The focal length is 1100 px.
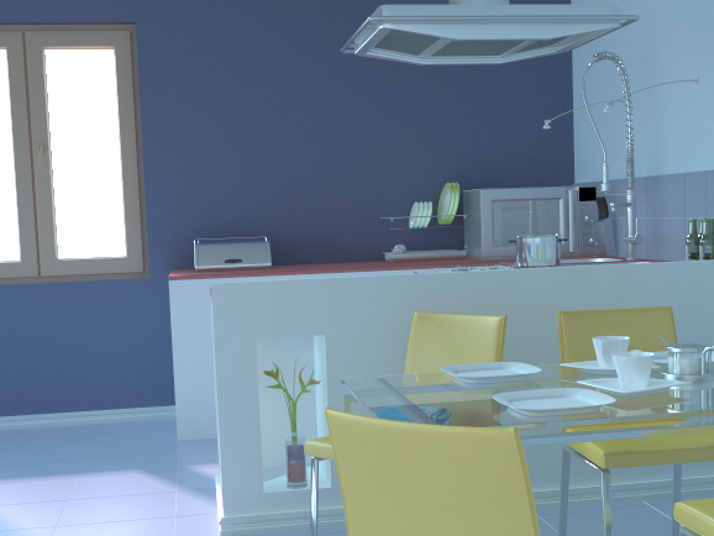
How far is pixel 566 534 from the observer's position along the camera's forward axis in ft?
10.8

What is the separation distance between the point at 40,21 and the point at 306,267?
1.75 metres

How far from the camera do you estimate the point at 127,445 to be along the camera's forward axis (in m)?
4.94

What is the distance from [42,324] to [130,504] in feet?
6.05

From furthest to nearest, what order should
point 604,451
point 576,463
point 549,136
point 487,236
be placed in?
1. point 549,136
2. point 487,236
3. point 576,463
4. point 604,451

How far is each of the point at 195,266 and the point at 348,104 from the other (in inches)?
46.1

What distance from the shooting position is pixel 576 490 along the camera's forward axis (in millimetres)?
3596

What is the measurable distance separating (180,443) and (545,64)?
2.72m

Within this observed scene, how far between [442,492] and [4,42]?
452cm

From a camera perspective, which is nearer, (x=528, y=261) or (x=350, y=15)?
(x=528, y=261)

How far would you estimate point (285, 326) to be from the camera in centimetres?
344

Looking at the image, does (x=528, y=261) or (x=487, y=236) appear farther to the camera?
(x=487, y=236)

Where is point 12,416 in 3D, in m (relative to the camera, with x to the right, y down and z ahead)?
(-1.70, 0.74, 5.47)

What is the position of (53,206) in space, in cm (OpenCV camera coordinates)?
(-150, -30, 551)

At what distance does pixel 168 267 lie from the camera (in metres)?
5.56

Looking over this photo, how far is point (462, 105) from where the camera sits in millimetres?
5740

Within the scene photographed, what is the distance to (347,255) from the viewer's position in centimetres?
569

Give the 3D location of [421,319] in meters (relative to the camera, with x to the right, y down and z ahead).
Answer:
(0.19, 0.15, 3.27)

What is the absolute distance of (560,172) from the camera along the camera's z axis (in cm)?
584

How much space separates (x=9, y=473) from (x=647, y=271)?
2.66 metres

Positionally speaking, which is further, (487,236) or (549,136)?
(549,136)

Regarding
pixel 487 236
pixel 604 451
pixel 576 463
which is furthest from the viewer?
pixel 487 236

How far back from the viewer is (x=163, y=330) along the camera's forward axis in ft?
18.3
